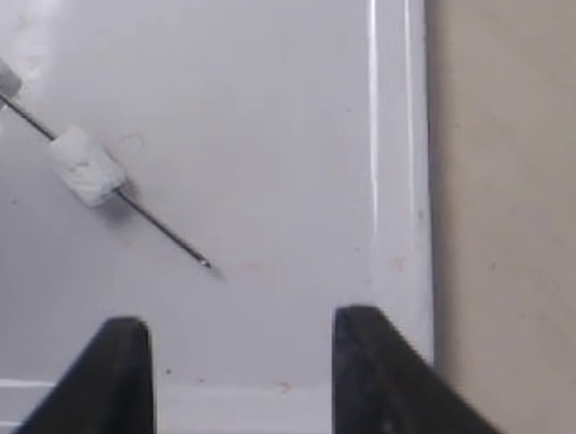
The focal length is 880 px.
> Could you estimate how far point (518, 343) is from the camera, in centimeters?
30.0 cm
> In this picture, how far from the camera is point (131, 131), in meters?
0.310 m
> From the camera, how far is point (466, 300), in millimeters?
302 mm
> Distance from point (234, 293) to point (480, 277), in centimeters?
8.3 cm
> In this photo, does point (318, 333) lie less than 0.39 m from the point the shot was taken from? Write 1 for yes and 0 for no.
1
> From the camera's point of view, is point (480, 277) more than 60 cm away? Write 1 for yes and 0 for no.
0
